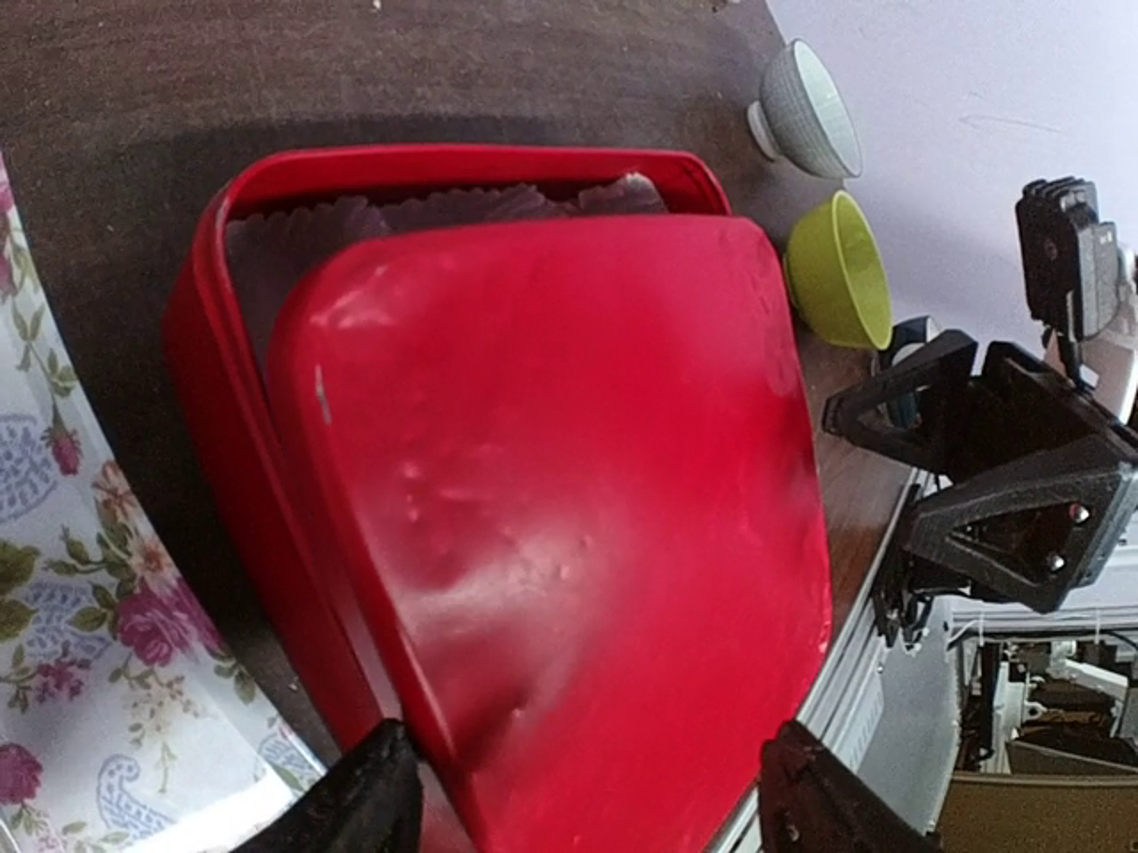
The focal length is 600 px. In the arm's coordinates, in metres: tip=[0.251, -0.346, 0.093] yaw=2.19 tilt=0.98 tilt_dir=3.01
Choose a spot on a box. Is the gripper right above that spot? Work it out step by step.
Box: pixel (223, 338)
Where the gripper would land: (526, 735)
Gap right in the picture ≈ -0.059 m
Gap up in the picture ≈ 0.067 m
Picture right, in the arm's axes = (cos(yaw), sin(yaw)) = (cos(2.19), sin(2.19)) = (-0.580, 0.814)
Picture up, in the arm's axes = (-sin(yaw), cos(yaw)) = (-0.814, -0.580)
Move = gap right × picture right + gap up × picture up = -0.059 × (-0.580, 0.814) + 0.067 × (-0.814, -0.580) = (-0.020, -0.087) m
New position = tip + move = (0.251, -0.346) + (-0.020, -0.087) = (0.231, -0.433) m
Length of the move = √((-0.020)² + (-0.087)²) = 0.089 m
Lined up (within 0.02 m)? 0.089 ≥ 0.02, so no
